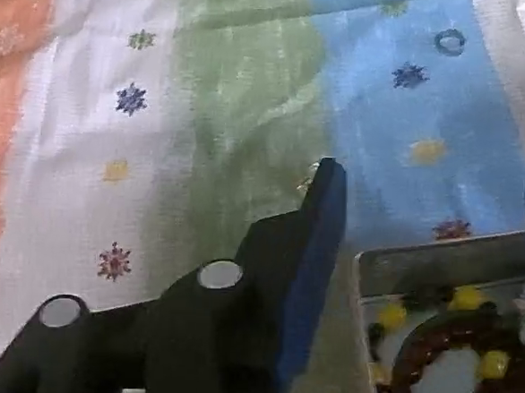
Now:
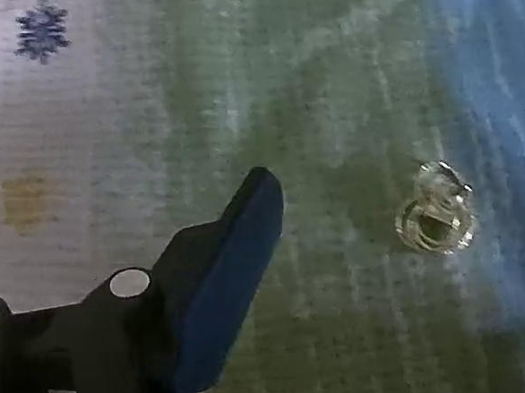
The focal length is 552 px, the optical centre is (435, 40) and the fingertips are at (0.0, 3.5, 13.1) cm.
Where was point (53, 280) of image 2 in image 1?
[129, 206]
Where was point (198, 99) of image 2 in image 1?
[211, 134]
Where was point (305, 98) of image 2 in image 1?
[262, 139]
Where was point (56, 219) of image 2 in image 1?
[133, 178]
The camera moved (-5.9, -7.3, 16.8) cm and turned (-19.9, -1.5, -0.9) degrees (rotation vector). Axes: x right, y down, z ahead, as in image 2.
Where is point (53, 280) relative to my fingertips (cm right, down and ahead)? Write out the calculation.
Same point in image 1: (129, 206)
Lens distortion: noticeable, but triangulation still works here
With the camera's turn undone = (129, 206) rotated by (19.9, 1.5, 0.9) degrees = (158, 4)
Disparity in y = 4 - 280 = -276 px
Pixels from centre = 4 - 40 = -36 px
Depth = (focal length * move down - pixels from centre * move ahead) / disparity = (552 * (-7.3) - (-36) * 16.8) / (-276) = (-4029.6 - (-604.8)) / (-276) = -3424.8 / (-276) = 12.4 cm
Right of the camera: about -11.4 cm
Down from the camera: about 7.2 cm
Offset = (right, down, depth) - fingertips = (-11.4, 7.2, 12.4) - (0.0, 3.5, 13.1) = (-11.4, 3.7, -0.7) cm
Would the fingertips close on that exact spot? no
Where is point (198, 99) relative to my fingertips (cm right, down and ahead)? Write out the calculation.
Same point in image 1: (211, 134)
Lens distortion: noticeable, but triangulation still works here
With the camera's turn undone = (211, 134) rotated by (19.9, 1.5, 0.9) degrees = (227, -63)
Disparity in y = -63 - 99 = -162 px
Pixels from centre = -63 - 40 = -103 px
Depth = (focal length * move down - pixels from centre * move ahead) / disparity = (552 * (-7.3) - (-103) * 16.8) / (-162) = (-4029.6 - (-1730.4)) / (-162) = -2299.2 / (-162) = 14.2 cm
Right of the camera: about -6.6 cm
Down from the camera: about 1.6 cm
Offset = (right, down, depth) - fingertips = (-6.6, 1.6, 14.2) - (0.0, 3.5, 13.1) = (-6.6, -1.9, 1.1) cm
Would the fingertips close on that exact spot? no
